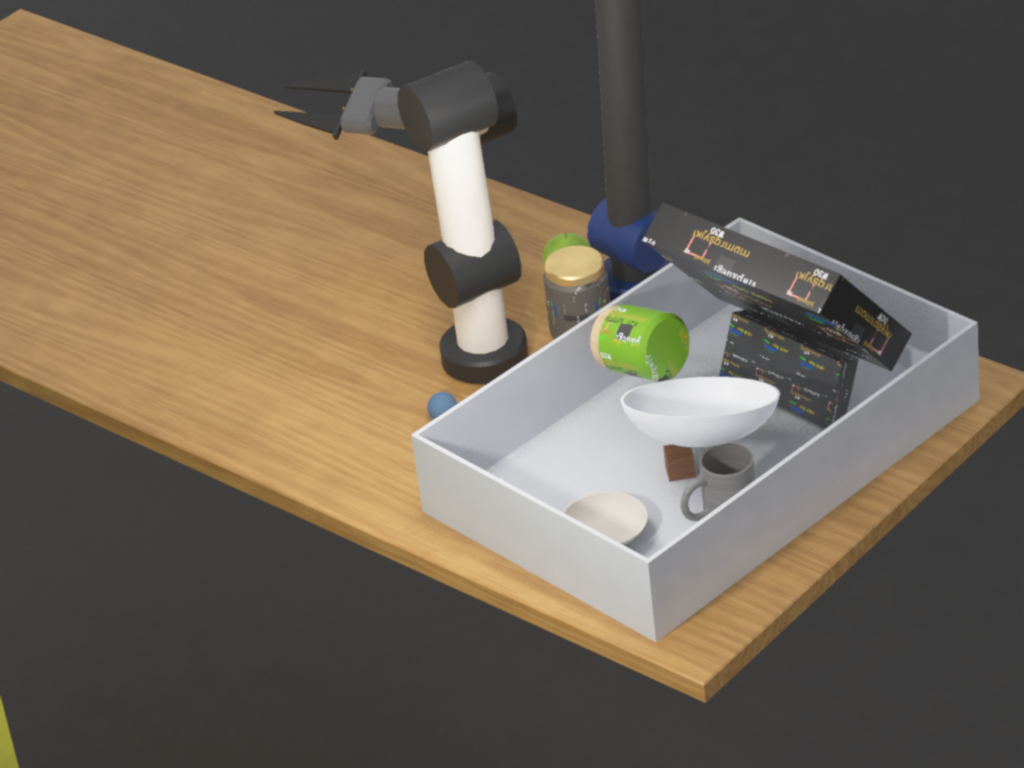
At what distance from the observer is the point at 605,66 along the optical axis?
424.6 cm

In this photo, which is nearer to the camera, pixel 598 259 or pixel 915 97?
pixel 598 259

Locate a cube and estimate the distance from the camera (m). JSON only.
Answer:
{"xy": [679, 462], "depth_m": 4.097}

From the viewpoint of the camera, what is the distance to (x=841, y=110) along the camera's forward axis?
6201mm

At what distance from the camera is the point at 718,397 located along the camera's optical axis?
4.123 metres

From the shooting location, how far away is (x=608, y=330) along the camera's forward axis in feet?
13.573

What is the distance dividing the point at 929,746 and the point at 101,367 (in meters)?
1.318

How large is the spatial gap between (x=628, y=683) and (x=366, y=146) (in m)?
0.893

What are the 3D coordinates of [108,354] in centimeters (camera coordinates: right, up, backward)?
(-54.6, 4.0, -447.1)

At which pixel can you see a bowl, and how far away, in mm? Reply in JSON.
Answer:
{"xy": [700, 409], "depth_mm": 4118}

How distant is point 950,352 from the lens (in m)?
4.101

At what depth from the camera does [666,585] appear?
384.6 centimetres

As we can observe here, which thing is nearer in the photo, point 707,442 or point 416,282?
point 707,442

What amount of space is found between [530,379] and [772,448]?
316 millimetres

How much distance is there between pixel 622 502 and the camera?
13.328 feet

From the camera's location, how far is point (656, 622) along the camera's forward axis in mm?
3859

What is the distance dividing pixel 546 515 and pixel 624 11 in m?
0.696

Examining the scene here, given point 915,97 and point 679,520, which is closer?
point 679,520

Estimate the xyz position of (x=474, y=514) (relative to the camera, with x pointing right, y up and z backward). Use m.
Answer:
(-0.046, -0.159, -4.032)
